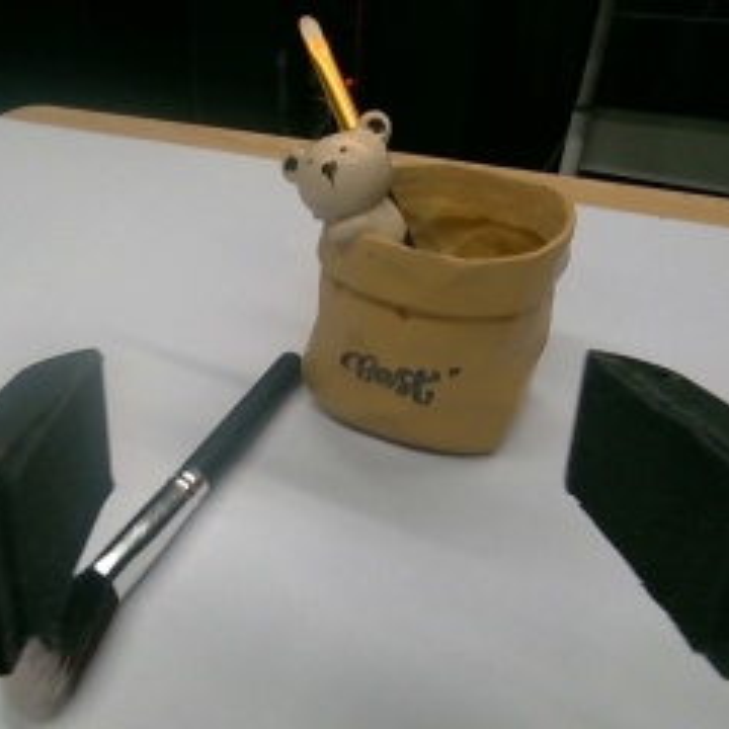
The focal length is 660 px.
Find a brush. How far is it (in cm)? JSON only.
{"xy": [44, 678], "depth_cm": 16.1}
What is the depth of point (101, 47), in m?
1.49
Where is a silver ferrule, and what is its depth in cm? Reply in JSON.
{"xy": [129, 557], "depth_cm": 18.8}
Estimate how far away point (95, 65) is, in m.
1.51
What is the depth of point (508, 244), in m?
0.23
